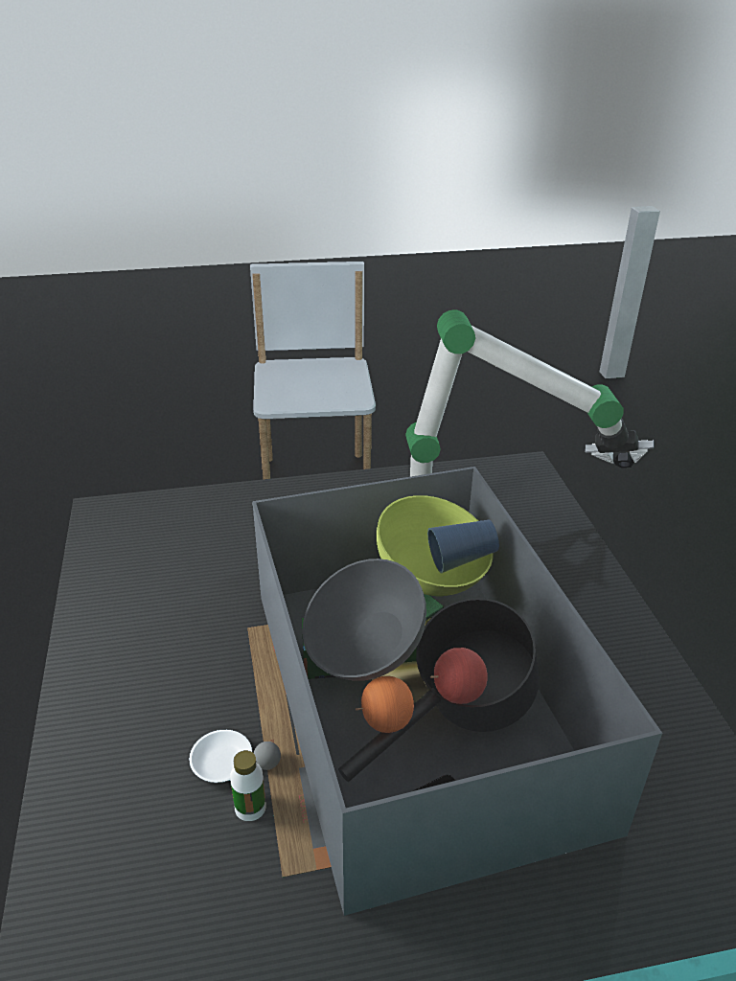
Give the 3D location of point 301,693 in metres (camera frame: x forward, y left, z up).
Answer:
(1.100, 0.090, -0.273)

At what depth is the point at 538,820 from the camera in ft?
3.36

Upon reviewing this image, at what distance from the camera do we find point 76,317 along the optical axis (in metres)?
4.66

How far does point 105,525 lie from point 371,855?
37.56 inches

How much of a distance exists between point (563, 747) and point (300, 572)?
541mm

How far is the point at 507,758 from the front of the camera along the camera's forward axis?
47.71 inches

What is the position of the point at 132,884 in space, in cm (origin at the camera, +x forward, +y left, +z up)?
(105.3, 30.4, -50.9)

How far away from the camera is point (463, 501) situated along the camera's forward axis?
1.49m

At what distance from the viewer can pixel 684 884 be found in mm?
1060

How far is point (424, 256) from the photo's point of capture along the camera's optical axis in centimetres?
553.4

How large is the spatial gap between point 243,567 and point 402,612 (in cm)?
47.7

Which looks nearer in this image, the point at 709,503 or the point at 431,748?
the point at 431,748

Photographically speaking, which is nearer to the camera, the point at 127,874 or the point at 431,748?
the point at 127,874

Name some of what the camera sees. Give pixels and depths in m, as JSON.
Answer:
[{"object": "pot", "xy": [500, 657], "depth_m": 1.241}, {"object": "bowl", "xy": [414, 545], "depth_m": 1.411}]

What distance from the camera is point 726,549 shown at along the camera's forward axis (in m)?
3.02

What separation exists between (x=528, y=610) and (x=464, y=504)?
10.27 inches

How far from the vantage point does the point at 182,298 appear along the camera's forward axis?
4.90 metres
